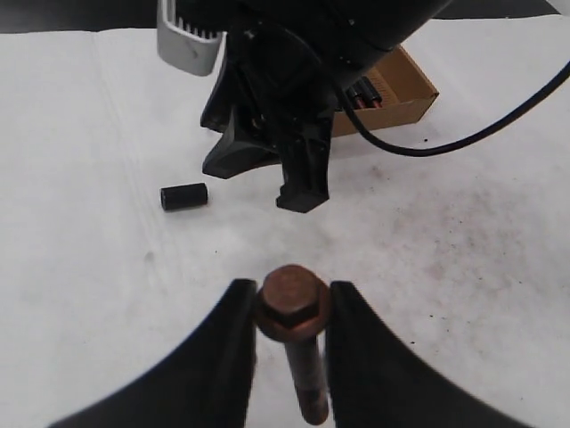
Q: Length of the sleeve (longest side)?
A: 36 millimeters
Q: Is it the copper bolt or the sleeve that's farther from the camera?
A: the sleeve
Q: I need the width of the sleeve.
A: 18 millimeters
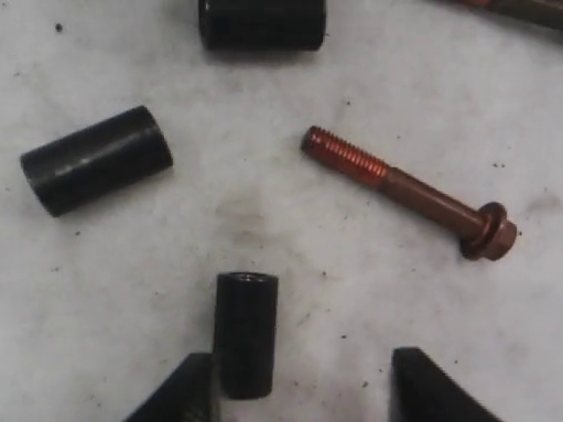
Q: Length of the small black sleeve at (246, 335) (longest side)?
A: 35 millimeters
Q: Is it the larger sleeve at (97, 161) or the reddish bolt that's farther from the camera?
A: the reddish bolt
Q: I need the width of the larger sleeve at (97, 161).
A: 16 millimeters
